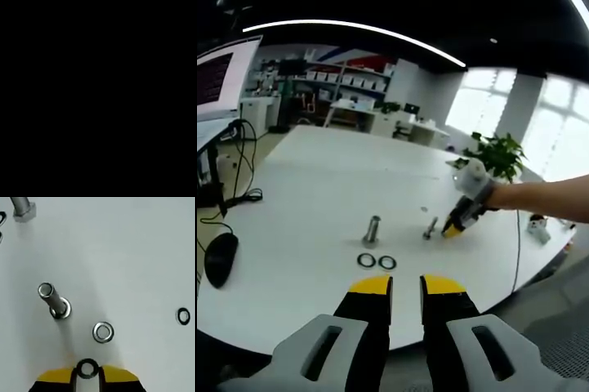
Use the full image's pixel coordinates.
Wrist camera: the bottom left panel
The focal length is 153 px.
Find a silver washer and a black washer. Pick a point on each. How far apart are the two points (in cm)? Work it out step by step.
Silver washer: at (103, 332), depth: about 13.5 cm
Black washer: at (87, 368), depth: about 12.7 cm
Difference in the image plane: about 3.5 cm
Depth difference = 13.5 - 12.7 = 0.8 cm
Total distance = sqrt(difference in the image plane^2 + depth difference^2) = sqrt(3.5^2 + 0.8^2) = 3.6 cm
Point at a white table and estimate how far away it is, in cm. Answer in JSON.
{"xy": [149, 215], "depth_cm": 17.2}
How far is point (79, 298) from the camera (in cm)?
14.3
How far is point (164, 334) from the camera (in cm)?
13.2
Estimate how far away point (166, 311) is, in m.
0.138
